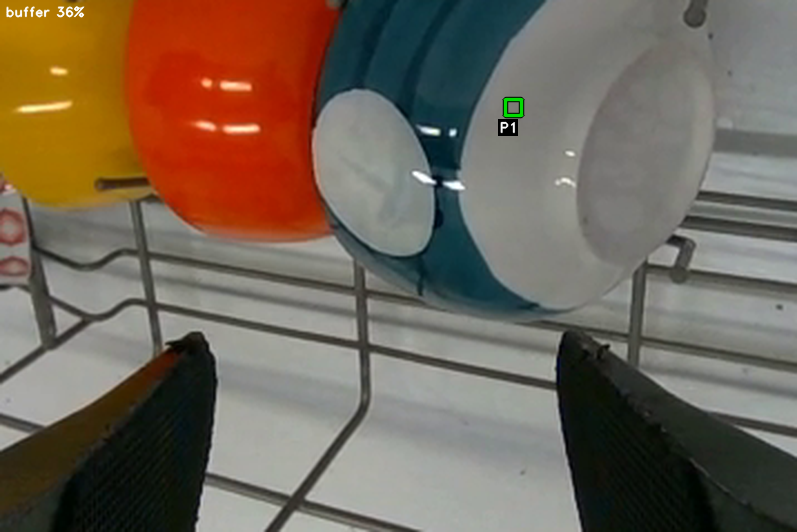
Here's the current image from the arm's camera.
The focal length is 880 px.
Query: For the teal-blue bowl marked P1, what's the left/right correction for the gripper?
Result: 2.6 cm right.
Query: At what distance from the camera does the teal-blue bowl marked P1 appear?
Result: 18.6 cm.
